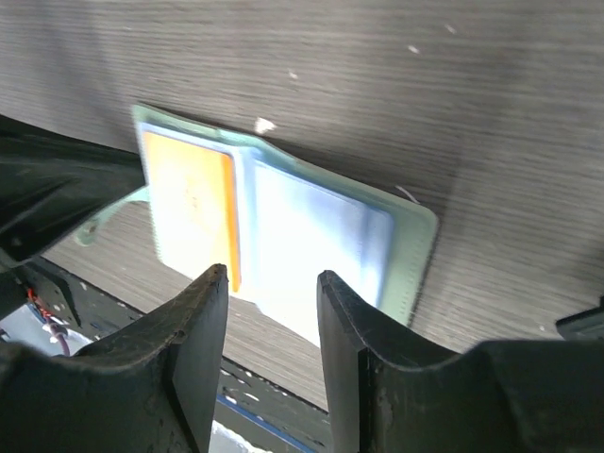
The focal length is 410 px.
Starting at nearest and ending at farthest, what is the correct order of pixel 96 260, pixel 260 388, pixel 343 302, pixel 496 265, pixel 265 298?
pixel 343 302
pixel 496 265
pixel 265 298
pixel 260 388
pixel 96 260

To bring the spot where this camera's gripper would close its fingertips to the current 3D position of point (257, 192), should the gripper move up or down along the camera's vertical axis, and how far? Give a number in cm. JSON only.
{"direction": "up", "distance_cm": 3.3}

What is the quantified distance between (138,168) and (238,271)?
0.252 ft

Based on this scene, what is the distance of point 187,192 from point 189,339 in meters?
0.133

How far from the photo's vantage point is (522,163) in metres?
0.129

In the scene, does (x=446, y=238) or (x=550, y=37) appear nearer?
(x=550, y=37)

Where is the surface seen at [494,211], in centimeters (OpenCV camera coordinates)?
(6.5, -0.5, 14.2)

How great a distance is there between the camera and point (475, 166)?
13.7 cm

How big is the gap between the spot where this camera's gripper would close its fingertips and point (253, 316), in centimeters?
11.4

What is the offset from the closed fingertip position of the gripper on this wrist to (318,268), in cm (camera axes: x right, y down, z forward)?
(1.9, 0.2, 3.7)

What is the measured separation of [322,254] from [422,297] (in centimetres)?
4.7

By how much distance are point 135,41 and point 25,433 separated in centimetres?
18.7

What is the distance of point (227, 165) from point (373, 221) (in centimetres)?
6.8

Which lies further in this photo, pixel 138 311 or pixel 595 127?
pixel 138 311

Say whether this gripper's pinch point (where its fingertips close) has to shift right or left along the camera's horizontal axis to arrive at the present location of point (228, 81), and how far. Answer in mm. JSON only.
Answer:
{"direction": "left", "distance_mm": 19}

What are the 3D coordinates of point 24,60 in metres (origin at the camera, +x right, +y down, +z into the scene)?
(-0.168, -0.100, 0.235)

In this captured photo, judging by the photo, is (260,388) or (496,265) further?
(260,388)

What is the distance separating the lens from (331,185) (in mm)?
164

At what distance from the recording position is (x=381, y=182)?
15.7 cm

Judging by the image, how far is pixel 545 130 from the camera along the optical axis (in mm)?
121

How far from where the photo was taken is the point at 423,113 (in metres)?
0.136

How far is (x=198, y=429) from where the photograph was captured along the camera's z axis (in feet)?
0.301

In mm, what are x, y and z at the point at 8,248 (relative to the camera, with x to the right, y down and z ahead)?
(-142, 11, 188)

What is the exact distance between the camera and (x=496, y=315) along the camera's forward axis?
16.3cm

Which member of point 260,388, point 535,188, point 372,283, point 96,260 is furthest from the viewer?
point 96,260

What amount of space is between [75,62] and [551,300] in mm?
246

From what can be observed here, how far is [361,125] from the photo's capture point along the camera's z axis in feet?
0.489
